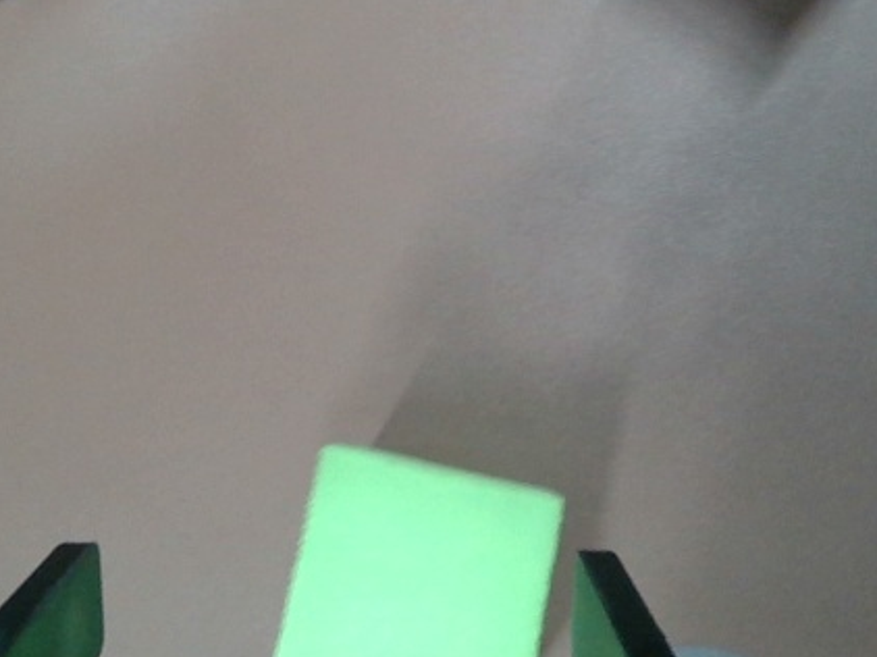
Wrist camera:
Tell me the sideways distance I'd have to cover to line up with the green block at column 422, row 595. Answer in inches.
0.7in right.
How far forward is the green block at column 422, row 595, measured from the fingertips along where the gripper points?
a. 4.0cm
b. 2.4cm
b
